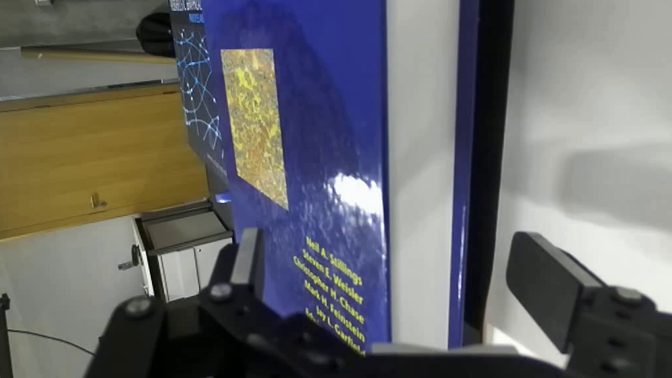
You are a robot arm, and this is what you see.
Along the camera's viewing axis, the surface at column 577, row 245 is seven inches out.
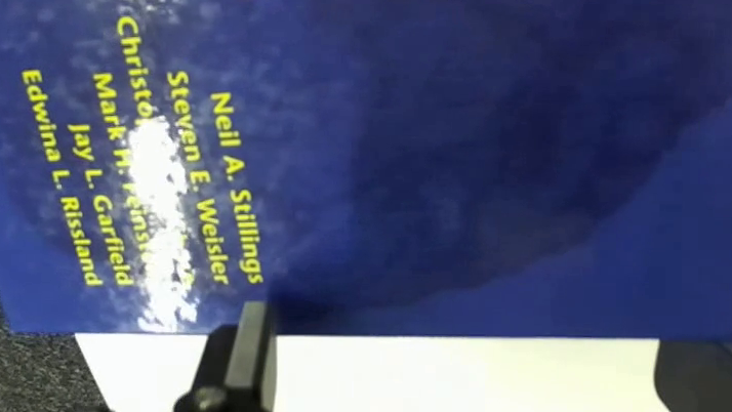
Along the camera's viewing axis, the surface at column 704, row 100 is five inches out.
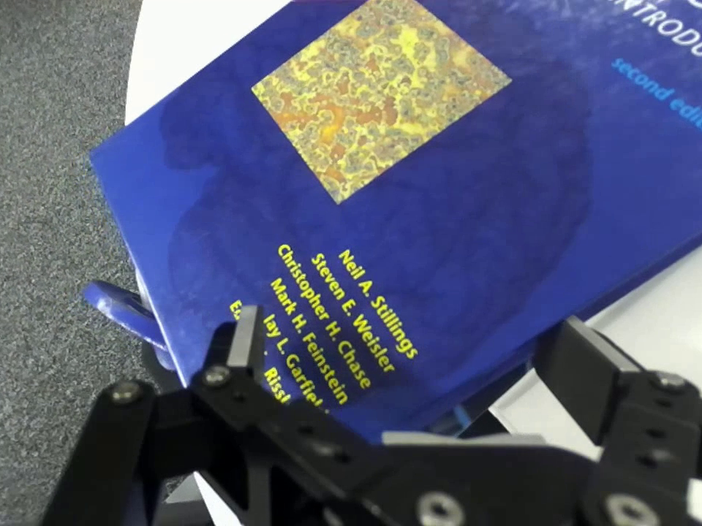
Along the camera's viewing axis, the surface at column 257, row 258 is seven inches out.
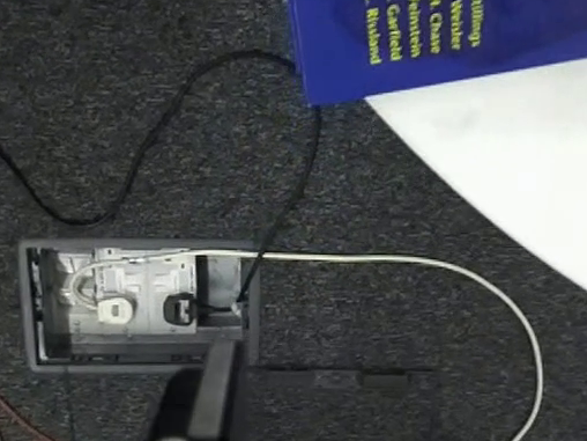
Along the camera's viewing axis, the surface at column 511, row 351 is forty-eight inches out.
